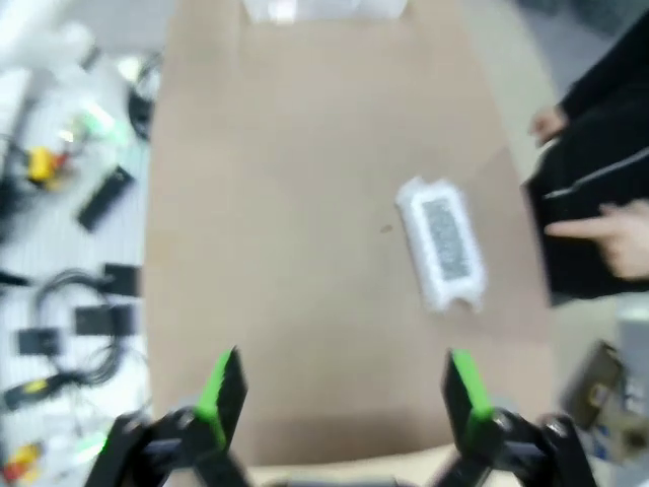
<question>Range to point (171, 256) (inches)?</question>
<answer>19.6 in</answer>
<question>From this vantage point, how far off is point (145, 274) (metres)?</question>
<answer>0.493 m</answer>
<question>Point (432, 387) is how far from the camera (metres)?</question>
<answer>0.467 m</answer>
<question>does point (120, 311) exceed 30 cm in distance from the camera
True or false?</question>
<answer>True</answer>
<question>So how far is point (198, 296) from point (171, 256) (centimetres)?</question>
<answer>7.2 cm</answer>
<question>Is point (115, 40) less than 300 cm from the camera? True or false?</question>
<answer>True</answer>
